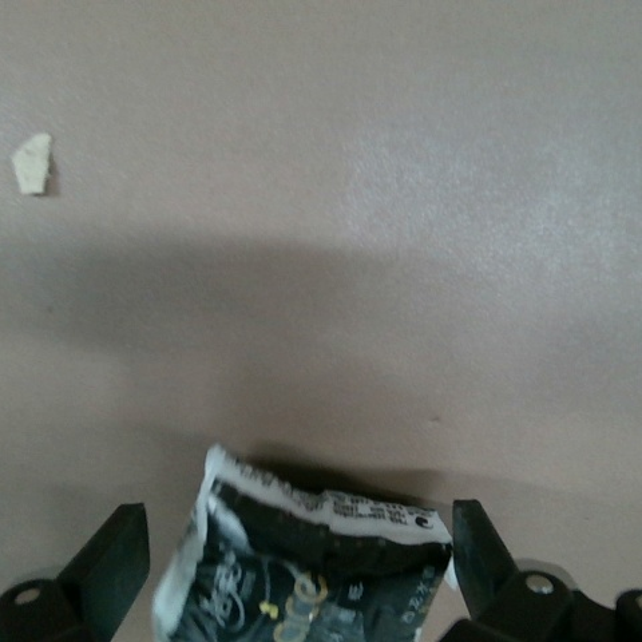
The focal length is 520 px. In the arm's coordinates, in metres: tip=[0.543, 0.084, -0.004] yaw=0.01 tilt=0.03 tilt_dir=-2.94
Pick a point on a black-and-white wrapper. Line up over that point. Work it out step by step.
Black-and-white wrapper: at (306, 563)
Going straight down, the gripper lands at: (301, 511)
Error right in the picture ≈ 0.004 m
Error up in the picture ≈ 0.002 m
Picture right, in the arm's axes = (cos(yaw), sin(yaw)) = (cos(0.01), sin(0.01)) = (1.000, 0.010)
Picture up, in the arm's axes = (-sin(yaw), cos(yaw)) = (-0.010, 1.000)
Move = error right × picture right + error up × picture up = 0.004 × (1.000, 0.010) + 0.002 × (-0.010, 1.000) = (0.004, 0.002) m
Target = tip + move = (0.543, 0.084) + (0.004, 0.002) = (0.547, 0.086) m
Length of the move = √(0.004² + 0.002²) = 0.004 m
Already lined up (within 0.02 m)? 0.004 < 0.02, so yes
